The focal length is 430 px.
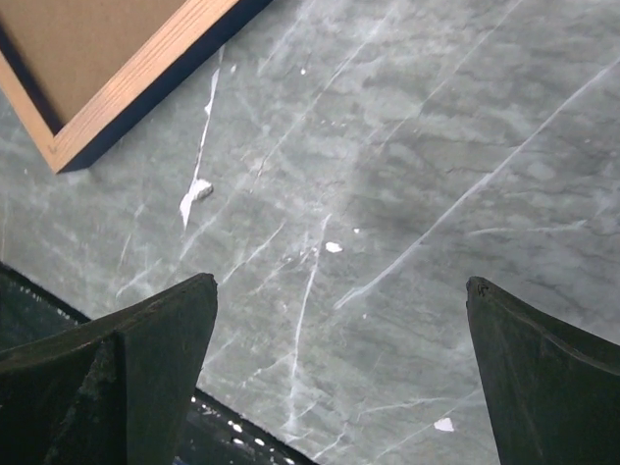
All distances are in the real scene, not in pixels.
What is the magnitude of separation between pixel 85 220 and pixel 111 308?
0.197ft

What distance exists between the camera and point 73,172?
0.272 metres

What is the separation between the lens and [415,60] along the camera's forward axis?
0.549 ft

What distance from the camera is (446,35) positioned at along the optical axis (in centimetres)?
16.0

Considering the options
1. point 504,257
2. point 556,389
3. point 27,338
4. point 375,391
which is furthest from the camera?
point 27,338

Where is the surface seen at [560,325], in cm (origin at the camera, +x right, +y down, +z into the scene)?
(5.7, 2.1, 9.1)

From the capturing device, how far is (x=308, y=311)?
225mm

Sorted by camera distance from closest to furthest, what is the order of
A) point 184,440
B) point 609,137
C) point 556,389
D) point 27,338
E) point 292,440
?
point 556,389 → point 609,137 → point 292,440 → point 184,440 → point 27,338

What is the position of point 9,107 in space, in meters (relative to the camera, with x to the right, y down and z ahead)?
(-0.183, -0.077, 0.280)

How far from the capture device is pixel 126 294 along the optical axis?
284mm

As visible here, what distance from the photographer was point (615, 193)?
148mm

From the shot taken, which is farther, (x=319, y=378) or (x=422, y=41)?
(x=319, y=378)

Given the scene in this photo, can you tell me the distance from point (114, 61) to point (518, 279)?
219 mm

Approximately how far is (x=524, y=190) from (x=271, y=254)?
126 mm

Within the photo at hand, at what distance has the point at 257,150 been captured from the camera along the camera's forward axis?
8.32 inches

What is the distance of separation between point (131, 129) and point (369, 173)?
13.7cm

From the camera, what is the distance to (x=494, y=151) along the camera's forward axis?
0.536 feet

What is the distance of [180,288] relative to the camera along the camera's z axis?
12.8 centimetres

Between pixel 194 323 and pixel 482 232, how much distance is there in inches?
4.67

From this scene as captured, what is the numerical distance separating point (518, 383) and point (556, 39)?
123 millimetres

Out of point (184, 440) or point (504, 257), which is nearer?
point (504, 257)

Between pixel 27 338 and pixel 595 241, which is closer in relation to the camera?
pixel 595 241

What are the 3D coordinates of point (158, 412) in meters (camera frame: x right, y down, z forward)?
(-0.037, 0.045, 0.110)
